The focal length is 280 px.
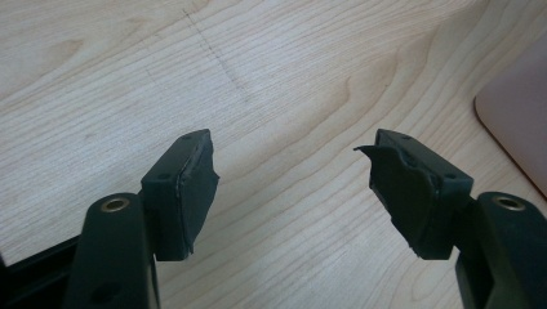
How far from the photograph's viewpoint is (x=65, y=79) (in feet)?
0.482

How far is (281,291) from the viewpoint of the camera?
143 millimetres

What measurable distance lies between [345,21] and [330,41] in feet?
0.080

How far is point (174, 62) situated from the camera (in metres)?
0.164

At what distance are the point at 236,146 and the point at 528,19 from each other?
0.984 ft

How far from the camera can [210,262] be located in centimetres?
13.9

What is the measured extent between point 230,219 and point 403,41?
0.603ft

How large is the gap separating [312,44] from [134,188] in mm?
144

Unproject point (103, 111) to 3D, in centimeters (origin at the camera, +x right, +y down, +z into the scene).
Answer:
(-9.0, -2.3, 14.7)

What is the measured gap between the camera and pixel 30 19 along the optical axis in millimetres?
151

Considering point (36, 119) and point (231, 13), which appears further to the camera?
point (231, 13)

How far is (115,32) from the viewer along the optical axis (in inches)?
6.33

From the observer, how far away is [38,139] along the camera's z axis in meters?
0.136

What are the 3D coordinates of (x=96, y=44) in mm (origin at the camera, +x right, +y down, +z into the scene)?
(-100, -62, 156)

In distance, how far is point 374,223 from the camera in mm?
166

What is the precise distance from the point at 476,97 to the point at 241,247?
0.202m

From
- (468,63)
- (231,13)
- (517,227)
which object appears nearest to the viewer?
(517,227)

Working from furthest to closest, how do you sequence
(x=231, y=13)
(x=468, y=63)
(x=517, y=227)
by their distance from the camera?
(x=468, y=63)
(x=231, y=13)
(x=517, y=227)

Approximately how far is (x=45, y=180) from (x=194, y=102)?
0.081 meters

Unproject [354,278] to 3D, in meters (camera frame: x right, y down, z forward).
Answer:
(0.044, 0.068, 0.153)

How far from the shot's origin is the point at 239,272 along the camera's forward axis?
0.461 ft

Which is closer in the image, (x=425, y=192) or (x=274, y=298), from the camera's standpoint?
(x=425, y=192)

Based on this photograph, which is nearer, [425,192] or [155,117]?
[425,192]
